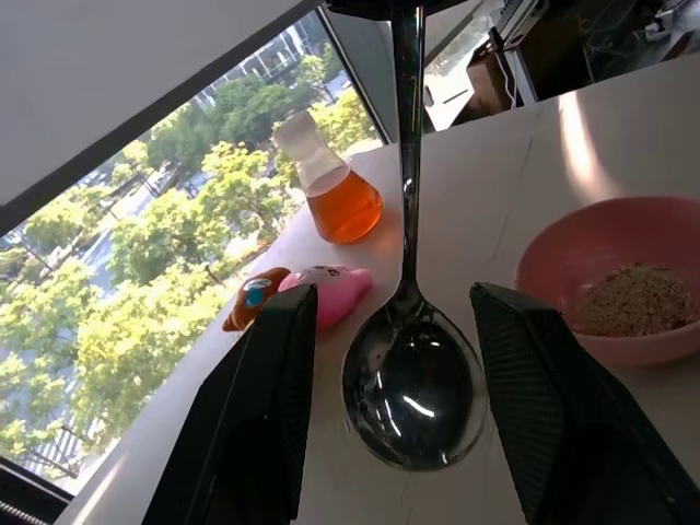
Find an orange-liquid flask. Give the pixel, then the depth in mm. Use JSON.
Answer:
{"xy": [334, 182], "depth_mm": 527}

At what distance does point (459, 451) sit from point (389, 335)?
0.105ft

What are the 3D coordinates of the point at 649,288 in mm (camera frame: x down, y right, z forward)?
(17, 195, 282)

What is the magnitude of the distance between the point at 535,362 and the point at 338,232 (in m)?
0.49

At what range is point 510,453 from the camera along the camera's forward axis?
8.2 centimetres

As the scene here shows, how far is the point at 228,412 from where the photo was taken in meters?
0.06

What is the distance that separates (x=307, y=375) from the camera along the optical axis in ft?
0.28

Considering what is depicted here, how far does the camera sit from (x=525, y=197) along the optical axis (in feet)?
1.41

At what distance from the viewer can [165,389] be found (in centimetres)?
59.0

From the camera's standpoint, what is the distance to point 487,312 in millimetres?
96

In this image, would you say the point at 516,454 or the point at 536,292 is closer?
the point at 516,454

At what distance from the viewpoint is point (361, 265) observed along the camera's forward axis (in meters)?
0.49

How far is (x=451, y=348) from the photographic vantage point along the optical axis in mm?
108

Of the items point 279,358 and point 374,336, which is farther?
point 374,336

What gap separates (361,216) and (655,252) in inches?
12.71

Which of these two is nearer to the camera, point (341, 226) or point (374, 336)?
point (374, 336)

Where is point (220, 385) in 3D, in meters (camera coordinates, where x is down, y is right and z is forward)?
(0.019, -0.021, 0.067)

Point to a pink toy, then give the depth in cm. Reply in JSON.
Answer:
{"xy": [327, 293], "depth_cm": 41.9}

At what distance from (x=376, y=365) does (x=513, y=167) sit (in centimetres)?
43.3
